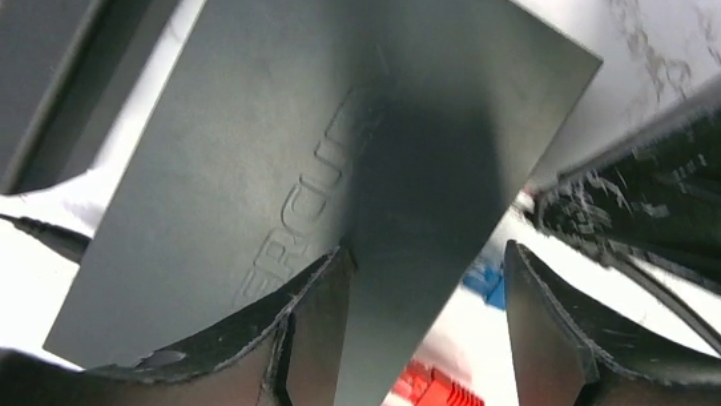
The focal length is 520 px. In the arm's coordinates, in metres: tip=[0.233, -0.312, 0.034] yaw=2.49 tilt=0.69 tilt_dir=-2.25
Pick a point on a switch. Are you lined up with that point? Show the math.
Switch: pixel (355, 100)
Going straight down, the gripper lands at: (423, 257)
Error right in the image: about -0.018 m
Error up in the image: about 0.044 m
Image right, in the arm's axes = (cos(yaw), sin(yaw)) = (cos(2.49), sin(2.49)) = (-0.795, 0.606)
Image up, in the arm's axes = (-sin(yaw), cos(yaw)) = (-0.606, -0.795)
Move = error right * image right + error up * image up = -0.018 * (-0.795, 0.606) + 0.044 * (-0.606, -0.795) = (-0.012, -0.046) m
Goal = tip + move = (0.233, -0.312) + (-0.012, -0.046) = (0.221, -0.358) m
Length of the move = sqrt((-0.012)^2 + (-0.046)^2) = 0.048 m
Lined up (within 0.02 m)? 0.048 >= 0.02, so no
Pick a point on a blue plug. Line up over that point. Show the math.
Blue plug: pixel (488, 278)
Going straight down, the gripper lands at: (423, 257)
Error right in the image: about 0.021 m
Error up in the image: about -0.011 m
Image right, in the arm's axes = (cos(yaw), sin(yaw)) = (cos(2.49), sin(2.49)) = (-0.795, 0.606)
Image up, in the arm's axes = (-sin(yaw), cos(yaw)) = (-0.606, -0.795)
Move = error right * image right + error up * image up = 0.021 * (-0.795, 0.606) + (-0.011) * (-0.606, -0.795) = (-0.010, 0.021) m
Goal = tip + move = (0.233, -0.312) + (-0.010, 0.021) = (0.223, -0.291) m
Length of the move = sqrt((-0.010)^2 + 0.021^2) = 0.023 m
Lined up before the move (within 0.02 m)? 0.023 >= 0.02, so no
